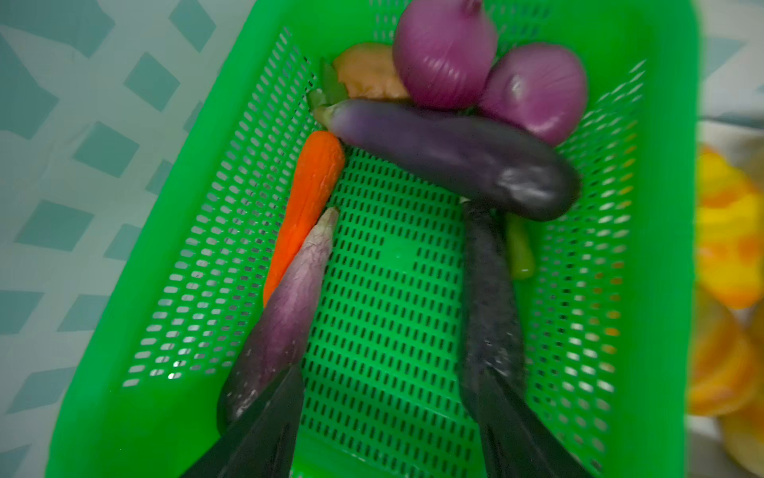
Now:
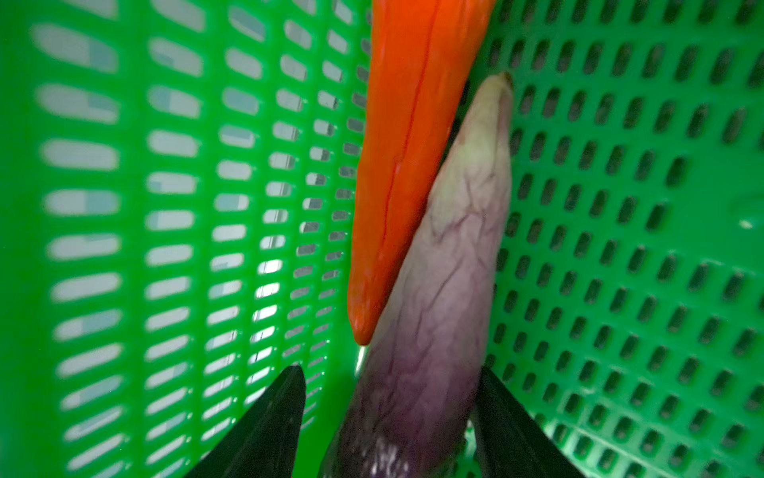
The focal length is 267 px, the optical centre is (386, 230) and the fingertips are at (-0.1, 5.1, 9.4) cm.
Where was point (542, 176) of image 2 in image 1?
[341, 238]
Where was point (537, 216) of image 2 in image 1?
[338, 253]
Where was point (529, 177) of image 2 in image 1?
[337, 239]
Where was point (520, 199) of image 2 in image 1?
[333, 246]
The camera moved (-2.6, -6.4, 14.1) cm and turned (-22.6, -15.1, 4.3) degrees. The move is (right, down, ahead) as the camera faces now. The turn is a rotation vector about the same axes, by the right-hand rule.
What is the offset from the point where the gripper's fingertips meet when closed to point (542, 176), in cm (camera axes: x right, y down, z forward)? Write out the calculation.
Same point in image 1: (341, 238)
Lens distortion: small
Without the rotation = (341, 238) rotated by (22.6, 15.1, -4.3) degrees = (409, 129)
Parallax in x = 409 − 542 = -133 px
Pixels from centre = 409 − 386 = 23 px
Depth = (focal length × move right − pixels from centre × move ahead) ÷ parallax = (267 × (-2.6) − 23 × 14.1) ÷ (-133) = (-694.2 − 324.3) ÷ (-133) = -1018.5 ÷ (-133) = 7.7 cm
Right of the camera ≈ 4.5 cm
Down from the camera ≈ -1.4 cm
Offset = (right, down, depth) − fingertips = (4.5, -1.4, 7.7) − (-0.1, 5.1, 9.4) = (4.6, -6.5, -1.7) cm
Between the fingers? no
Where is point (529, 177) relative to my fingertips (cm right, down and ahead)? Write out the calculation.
Same point in image 1: (337, 239)
Lens distortion: small
Without the rotation = (337, 239) rotated by (22.6, 15.1, -4.3) degrees = (405, 131)
Parallax in x = 405 − 529 = -124 px
Pixels from centre = 405 − 386 = 19 px
Depth = (focal length × move right − pixels from centre × move ahead) ÷ parallax = (267 × (-2.6) − 19 × 14.1) ÷ (-124) = (-694.2 − 267.9) ÷ (-124) = -962.1 ÷ (-124) = 7.8 cm
Right of the camera ≈ 4.1 cm
Down from the camera ≈ -1.4 cm
Offset = (right, down, depth) − fingertips = (4.1, -1.4, 7.8) − (-0.1, 5.1, 9.4) = (4.2, -6.5, -1.6) cm
Between the fingers? no
